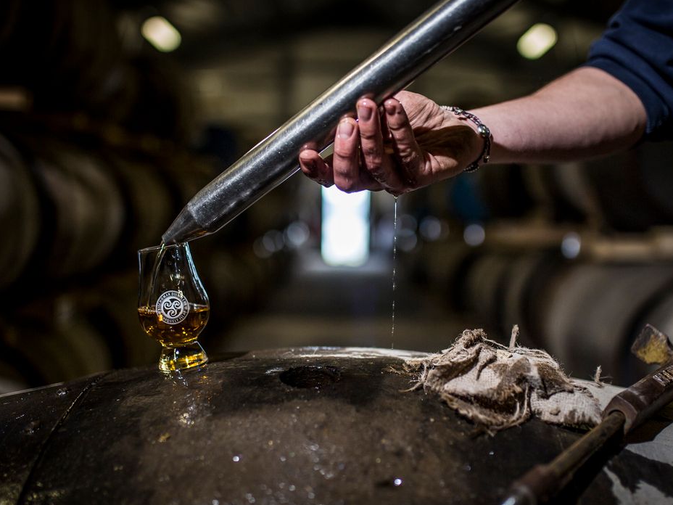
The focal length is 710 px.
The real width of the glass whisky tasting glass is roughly 67 mm.
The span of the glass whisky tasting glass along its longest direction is 117 mm.
